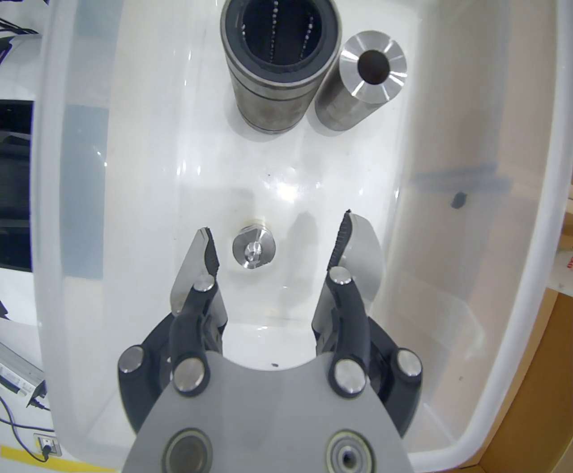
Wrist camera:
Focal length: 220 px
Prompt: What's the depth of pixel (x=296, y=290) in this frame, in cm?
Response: 18.0 cm from the camera.

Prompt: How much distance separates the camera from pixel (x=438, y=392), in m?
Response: Somewhere near 0.117 m.

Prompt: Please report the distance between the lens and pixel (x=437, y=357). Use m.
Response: 0.122 m, roughly.

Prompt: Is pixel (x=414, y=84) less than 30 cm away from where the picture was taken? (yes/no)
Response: Yes.

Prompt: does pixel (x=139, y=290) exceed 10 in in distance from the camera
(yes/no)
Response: No.

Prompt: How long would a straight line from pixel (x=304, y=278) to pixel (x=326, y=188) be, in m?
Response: My estimate is 0.076 m.

